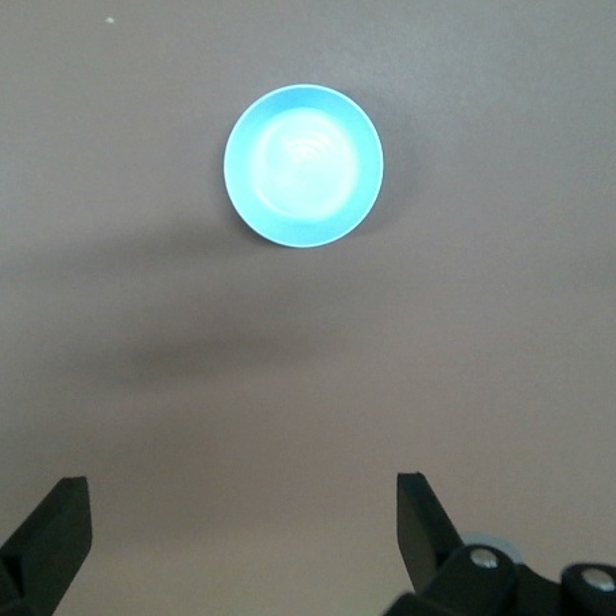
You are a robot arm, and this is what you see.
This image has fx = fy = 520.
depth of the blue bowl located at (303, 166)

0.427 metres

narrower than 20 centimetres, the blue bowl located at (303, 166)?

Yes

